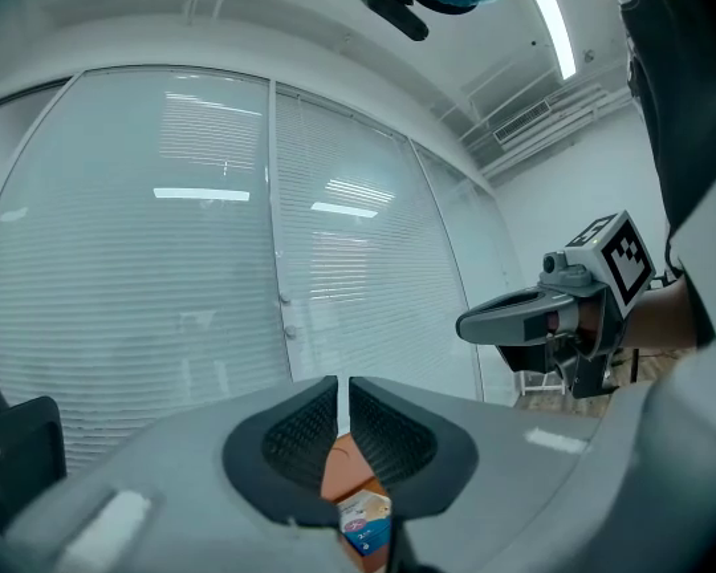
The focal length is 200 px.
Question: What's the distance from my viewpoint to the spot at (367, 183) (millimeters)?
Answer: ~965mm

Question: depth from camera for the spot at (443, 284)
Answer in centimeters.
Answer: ~110.5cm

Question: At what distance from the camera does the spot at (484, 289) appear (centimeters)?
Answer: ~143.5cm

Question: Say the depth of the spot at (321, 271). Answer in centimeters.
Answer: ~68.3cm

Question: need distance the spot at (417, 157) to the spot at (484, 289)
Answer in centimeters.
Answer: ~115.9cm

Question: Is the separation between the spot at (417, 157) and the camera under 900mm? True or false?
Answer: false

